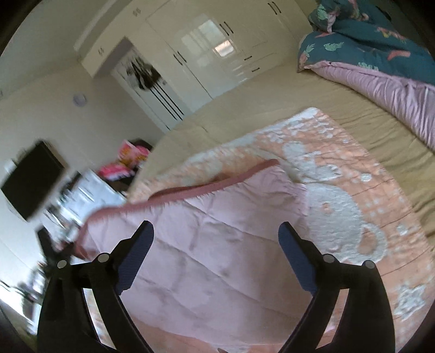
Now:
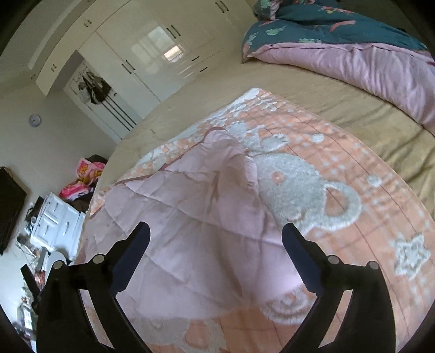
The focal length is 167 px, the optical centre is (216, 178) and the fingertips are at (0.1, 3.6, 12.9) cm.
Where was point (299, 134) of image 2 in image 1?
[351, 169]
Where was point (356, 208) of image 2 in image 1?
[381, 251]
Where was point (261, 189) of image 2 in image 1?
[310, 217]
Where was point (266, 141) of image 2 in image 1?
[320, 170]
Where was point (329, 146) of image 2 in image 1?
[373, 188]
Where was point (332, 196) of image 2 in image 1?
[367, 236]
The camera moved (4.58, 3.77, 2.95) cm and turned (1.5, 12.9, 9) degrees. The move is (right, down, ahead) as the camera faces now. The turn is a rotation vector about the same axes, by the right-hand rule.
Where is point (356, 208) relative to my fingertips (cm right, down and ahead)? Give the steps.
Match in image 1: (381, 251)
Lens distortion: too large to triangulate
Depth by eye ≈ 15.7 cm
Right of the camera ≈ 18.0 cm
Down from the camera ≈ 3.8 cm
Offset = (right, down, depth) − fingertips = (18.0, 3.8, 15.7) − (0.1, 3.6, 12.9) = (17.9, 0.2, 2.8) cm
If I closed now, would that point be between the fingertips? no
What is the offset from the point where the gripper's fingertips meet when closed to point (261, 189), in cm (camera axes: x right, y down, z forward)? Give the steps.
Match in image 1: (310, 217)
Lens distortion: too large to triangulate
Depth by eye ≈ 26.8 cm
Right of the camera ≈ 7.5 cm
Down from the camera ≈ 1.9 cm
Offset = (right, down, depth) − fingertips = (7.5, 1.9, 26.8) − (0.1, 3.6, 12.9) = (7.4, -1.7, 13.9) cm
If I closed now, would that point be between the fingertips? no
